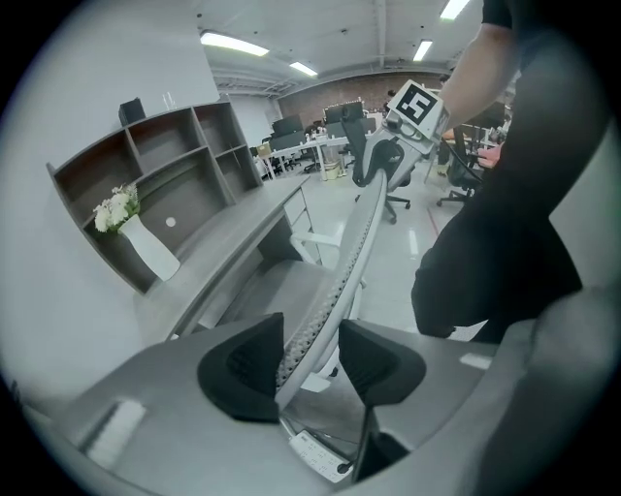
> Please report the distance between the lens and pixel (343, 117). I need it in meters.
1.04m
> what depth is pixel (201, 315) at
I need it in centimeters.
35cm
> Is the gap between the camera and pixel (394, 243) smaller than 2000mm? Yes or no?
yes
